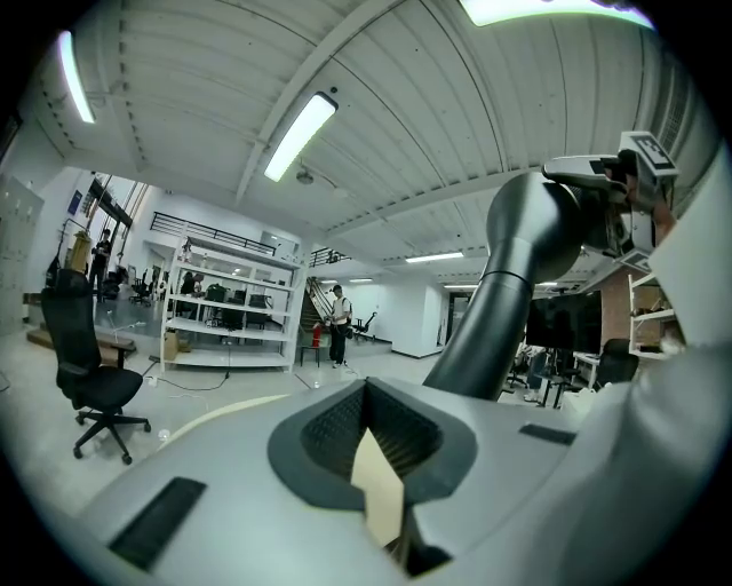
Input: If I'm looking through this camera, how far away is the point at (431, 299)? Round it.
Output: Its depth is about 522 cm.
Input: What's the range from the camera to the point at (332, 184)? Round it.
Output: About 202 cm.
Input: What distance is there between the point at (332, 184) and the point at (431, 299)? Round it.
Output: My estimate is 437 cm.
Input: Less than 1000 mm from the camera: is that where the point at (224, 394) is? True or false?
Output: false
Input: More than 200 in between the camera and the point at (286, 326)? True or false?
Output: false
